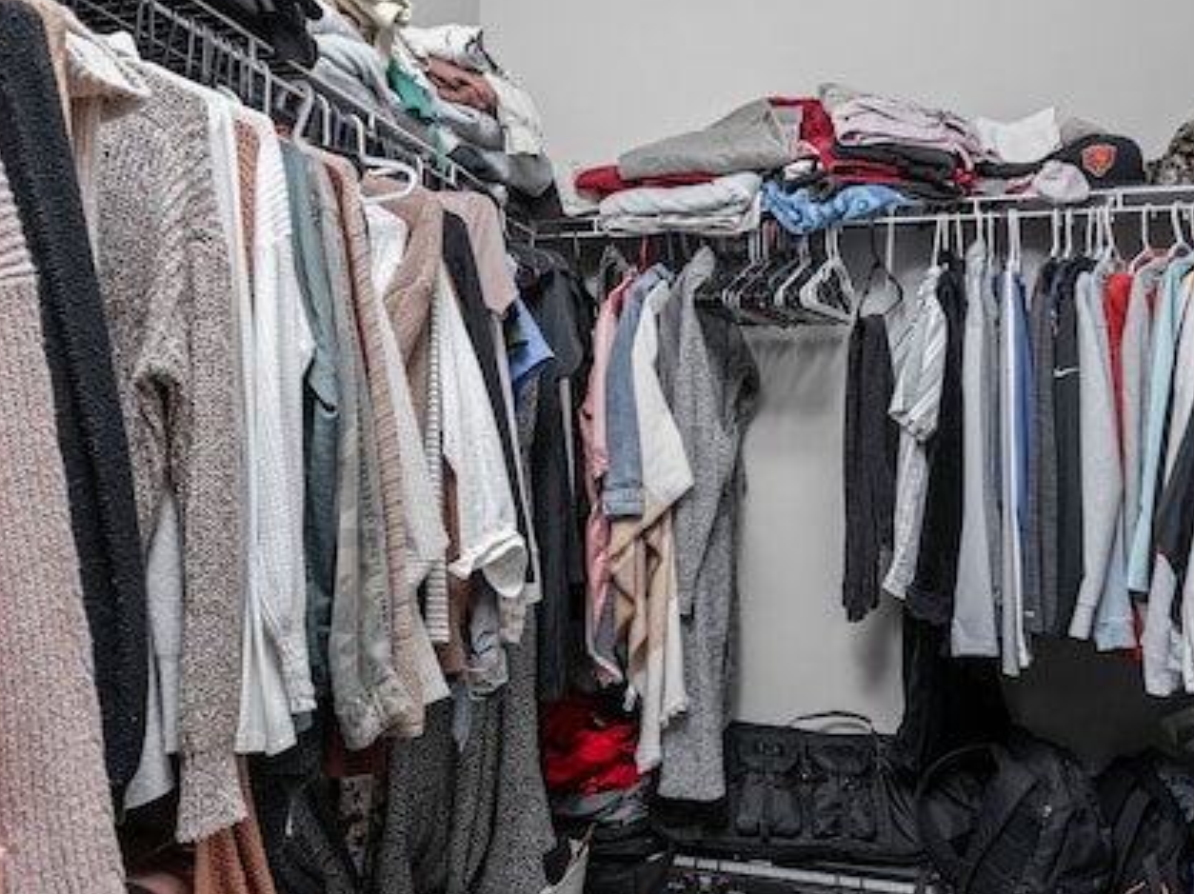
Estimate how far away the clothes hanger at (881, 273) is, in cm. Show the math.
Opposite edges: (893, 220), (864, 318)
True size ~ 26.7 cm
Apparent size = sqrt((893 - 864)**2 + (318 - 220)**2) = 102 px
Focal length ~ 910 px
Distance = focal length * true size / apparent size = 910 * 26.7 / 102 = 238.2 cm
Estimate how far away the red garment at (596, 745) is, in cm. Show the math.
Opposite edges: (589, 696), (589, 796)
True size ~ 24.1 cm
Apparent size = 796 - 696 = 100 px
Distance = focal length * true size / apparent size = 910 * 24.1 / 100 = 219.3 cm
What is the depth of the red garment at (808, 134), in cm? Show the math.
Opposite edges: (794, 97), (828, 170)
True size ~ 19.9 cm
Apparent size = sqrt((828 - 794)**2 + (170 - 97)**2) = 81 px
Distance = focal length * true size / apparent size = 910 * 19.9 / 81 = 223.6 cm
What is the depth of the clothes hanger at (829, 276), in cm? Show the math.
Opposite edges: (834, 227), (835, 321)
True size ~ 22.3 cm
Apparent size = sqrt((835 - 834)**2 + (321 - 227)**2) = 94 px
Distance = focal length * true size / apparent size = 910 * 22.3 / 94 = 215.9 cm
